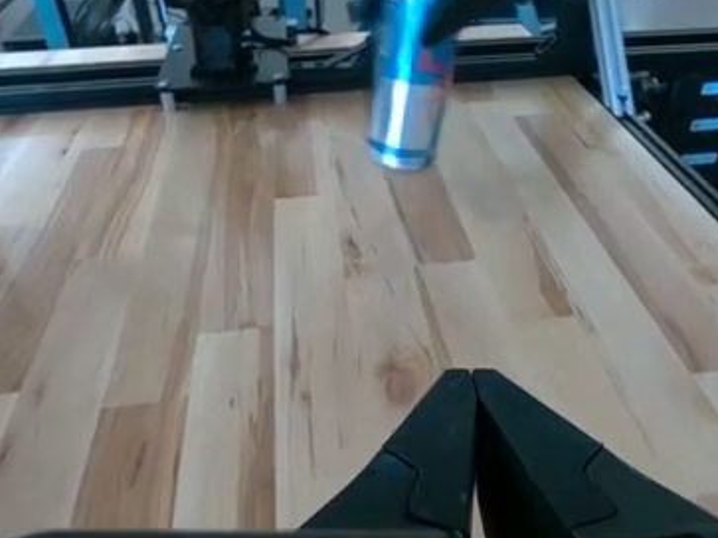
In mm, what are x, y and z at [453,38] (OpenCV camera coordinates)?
(60, -145, 404)

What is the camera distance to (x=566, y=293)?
0.388m

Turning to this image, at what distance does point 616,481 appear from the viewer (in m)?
0.063

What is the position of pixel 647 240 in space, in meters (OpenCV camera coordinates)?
(0.201, -0.020, 0.431)

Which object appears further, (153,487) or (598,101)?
(598,101)

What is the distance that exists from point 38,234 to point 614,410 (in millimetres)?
401

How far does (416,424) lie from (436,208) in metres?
0.403

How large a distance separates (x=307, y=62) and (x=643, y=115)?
0.381 metres

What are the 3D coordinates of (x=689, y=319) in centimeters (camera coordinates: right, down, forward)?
(19.6, 3.0, 36.2)

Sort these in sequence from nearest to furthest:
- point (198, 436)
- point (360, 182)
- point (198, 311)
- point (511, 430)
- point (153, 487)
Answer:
point (511, 430) → point (153, 487) → point (198, 436) → point (198, 311) → point (360, 182)

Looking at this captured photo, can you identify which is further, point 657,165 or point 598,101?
point 598,101

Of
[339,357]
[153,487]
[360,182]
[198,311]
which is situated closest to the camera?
[153,487]

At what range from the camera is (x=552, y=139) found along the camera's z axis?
1.835 feet

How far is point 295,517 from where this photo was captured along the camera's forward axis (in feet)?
0.908

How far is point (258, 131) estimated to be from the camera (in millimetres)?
597

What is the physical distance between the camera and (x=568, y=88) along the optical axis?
2.147 feet

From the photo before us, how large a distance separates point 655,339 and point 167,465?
0.268 metres

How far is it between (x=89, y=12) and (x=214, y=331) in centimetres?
190.0

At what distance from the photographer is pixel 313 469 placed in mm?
296

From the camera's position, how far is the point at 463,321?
14.67 inches

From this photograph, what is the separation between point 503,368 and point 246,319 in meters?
0.153

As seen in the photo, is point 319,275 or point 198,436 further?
point 319,275

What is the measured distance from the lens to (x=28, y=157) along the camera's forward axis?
573 millimetres
